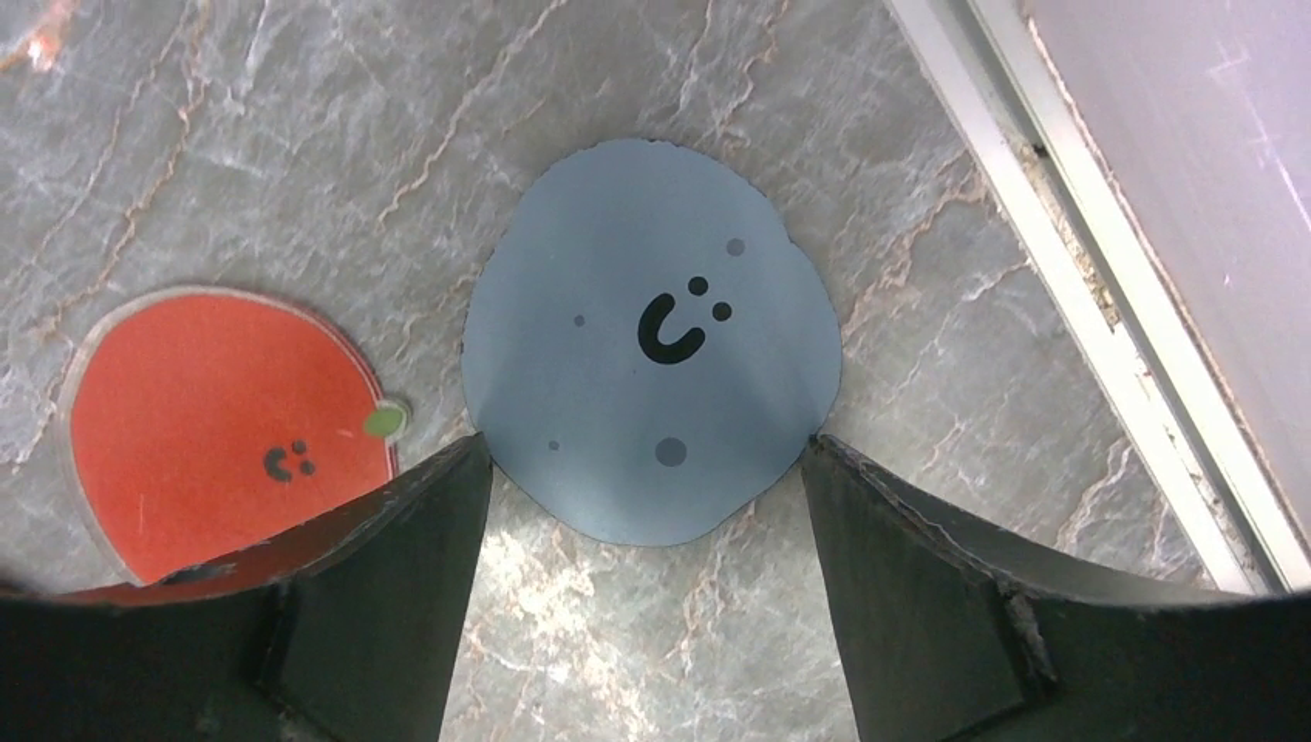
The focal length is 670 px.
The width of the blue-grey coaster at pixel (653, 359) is 8.3 cm.
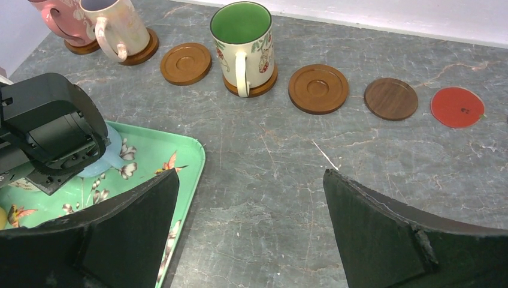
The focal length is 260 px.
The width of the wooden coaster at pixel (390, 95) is 9.0 cm.
